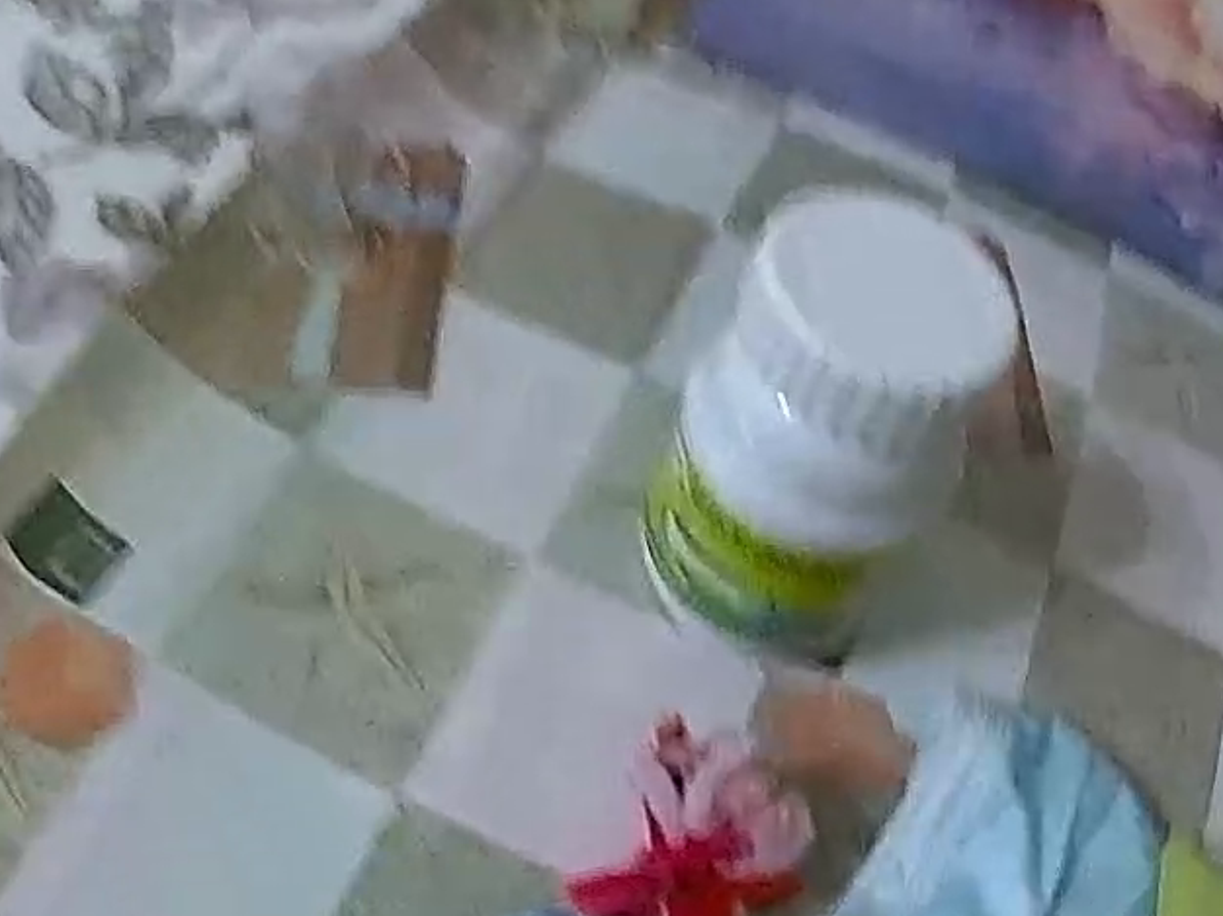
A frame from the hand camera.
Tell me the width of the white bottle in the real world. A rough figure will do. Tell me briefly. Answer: Close to 6 cm.
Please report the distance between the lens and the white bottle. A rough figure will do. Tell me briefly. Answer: The white bottle sits about 21 cm away.
